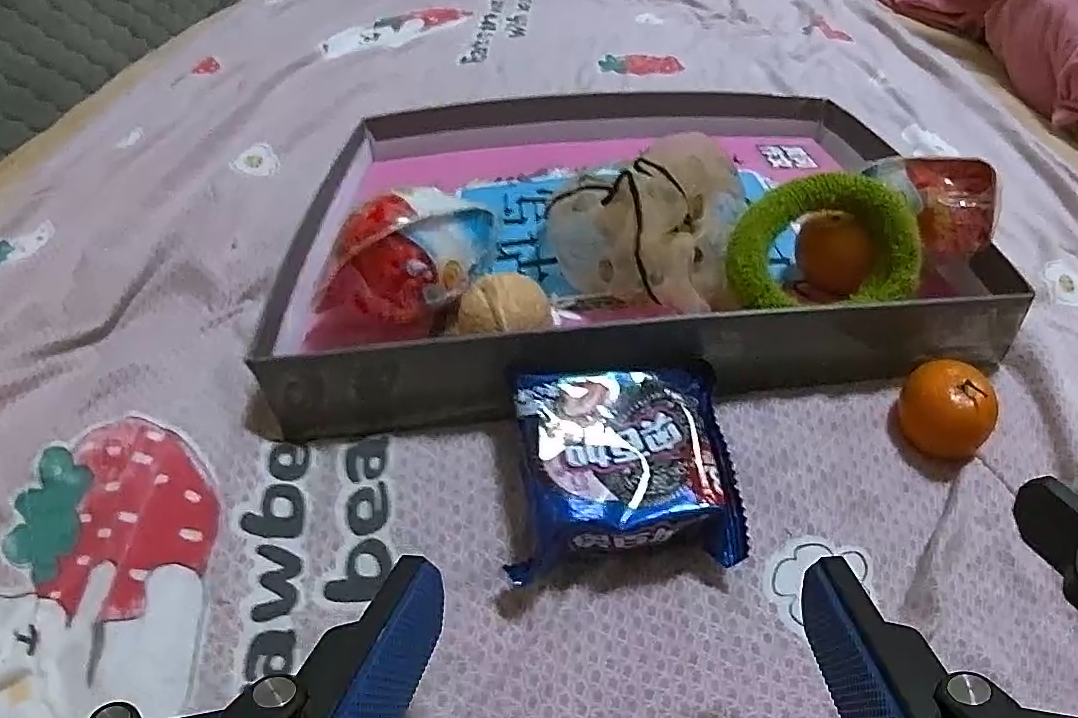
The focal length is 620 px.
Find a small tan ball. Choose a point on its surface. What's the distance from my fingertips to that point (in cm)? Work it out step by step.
Where the fingertips would meet: at (627, 563), depth ≈ 13.1 cm
Small tan ball: at (507, 301), depth ≈ 20.0 cm
Ahead = object depth − fingertip depth = 20.0 − 13.1 = 6.9 cm
Right of the fingertips ≈ -4.0 cm
Down from the fingertips ≈ -6.8 cm
Straight-line distance = √(ahead² + right² + down²) = √(6.9² + (-4.0)² + (-6.8)²) = 10.5 cm
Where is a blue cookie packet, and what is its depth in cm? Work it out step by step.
Location: (624, 455)
Opposite edges: (524, 479), (729, 460)
Apparent span = √((729 − 524)² + (479 − 460)²) = 206 px
Physical span ≈ 5.9 cm
Depth = focal length × physical span ÷ apparent span = 620 × 5.9 ÷ 206 = 17.8 cm
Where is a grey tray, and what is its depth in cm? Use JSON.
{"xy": [451, 378], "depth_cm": 19.1}
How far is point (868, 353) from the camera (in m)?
0.217
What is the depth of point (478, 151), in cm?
34.5
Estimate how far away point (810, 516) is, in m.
0.189
